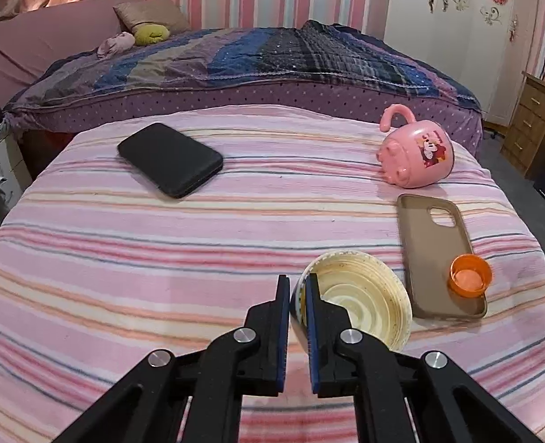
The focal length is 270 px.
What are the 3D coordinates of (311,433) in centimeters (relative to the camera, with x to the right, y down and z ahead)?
(2.0, 12.4, 12.4)

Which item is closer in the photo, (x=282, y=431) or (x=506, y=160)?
(x=282, y=431)

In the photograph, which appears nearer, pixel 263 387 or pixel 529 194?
pixel 263 387

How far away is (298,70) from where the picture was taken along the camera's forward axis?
0.741 meters

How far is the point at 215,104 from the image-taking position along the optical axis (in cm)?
78.7

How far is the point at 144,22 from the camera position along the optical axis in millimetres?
1639

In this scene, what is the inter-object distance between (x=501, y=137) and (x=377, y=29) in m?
1.565

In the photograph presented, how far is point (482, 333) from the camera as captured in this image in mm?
160

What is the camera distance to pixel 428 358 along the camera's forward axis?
58 millimetres

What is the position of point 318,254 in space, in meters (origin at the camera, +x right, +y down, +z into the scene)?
(0.038, 0.028, 0.227)

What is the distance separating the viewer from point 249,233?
24.4 centimetres

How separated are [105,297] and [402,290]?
0.700ft

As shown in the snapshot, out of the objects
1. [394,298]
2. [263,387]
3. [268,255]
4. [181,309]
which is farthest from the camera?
[268,255]

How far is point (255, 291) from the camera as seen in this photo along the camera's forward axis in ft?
0.658

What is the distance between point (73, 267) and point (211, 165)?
0.603 ft

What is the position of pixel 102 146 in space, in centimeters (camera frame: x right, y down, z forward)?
(-26.2, -11.1, 35.0)

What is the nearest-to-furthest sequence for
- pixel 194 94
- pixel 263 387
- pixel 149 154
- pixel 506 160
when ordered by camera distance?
pixel 263 387 < pixel 149 154 < pixel 194 94 < pixel 506 160

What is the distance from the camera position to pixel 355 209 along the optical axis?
26.7cm

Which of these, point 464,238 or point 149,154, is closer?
point 464,238

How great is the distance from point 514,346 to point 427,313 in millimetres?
95

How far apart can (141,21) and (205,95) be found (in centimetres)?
174.8

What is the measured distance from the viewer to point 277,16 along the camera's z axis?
2.074 meters

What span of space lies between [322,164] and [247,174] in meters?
0.089
